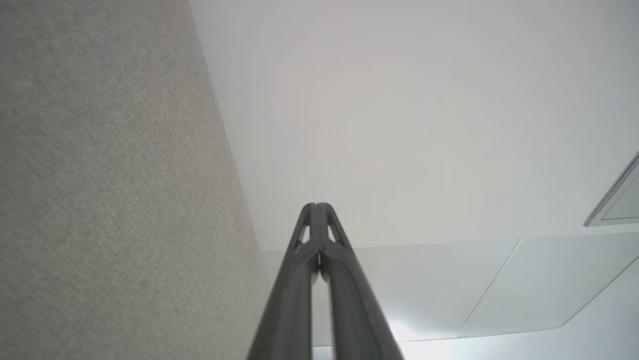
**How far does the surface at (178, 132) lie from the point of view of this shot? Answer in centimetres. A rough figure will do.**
around 25 cm

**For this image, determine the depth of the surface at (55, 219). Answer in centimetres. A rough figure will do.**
around 13 cm

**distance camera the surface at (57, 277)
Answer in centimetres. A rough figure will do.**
around 13 cm

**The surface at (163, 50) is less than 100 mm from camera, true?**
no

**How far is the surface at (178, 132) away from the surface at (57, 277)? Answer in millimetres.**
around 156 mm

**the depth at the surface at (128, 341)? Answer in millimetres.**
around 170 mm

